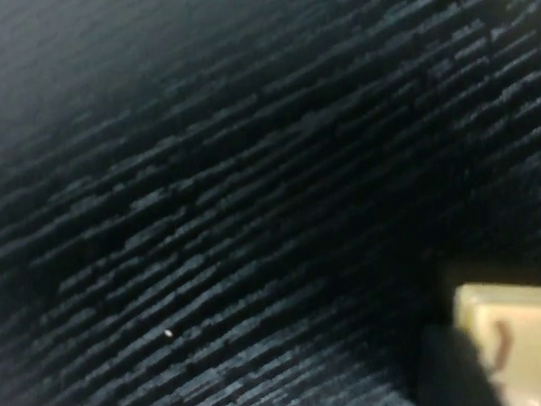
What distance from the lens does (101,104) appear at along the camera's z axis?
0.378 ft

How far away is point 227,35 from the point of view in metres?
0.113

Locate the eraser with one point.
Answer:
(532,356)

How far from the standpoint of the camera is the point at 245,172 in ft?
0.376

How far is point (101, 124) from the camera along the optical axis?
0.116 meters

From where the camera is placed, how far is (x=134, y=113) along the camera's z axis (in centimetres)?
11.5
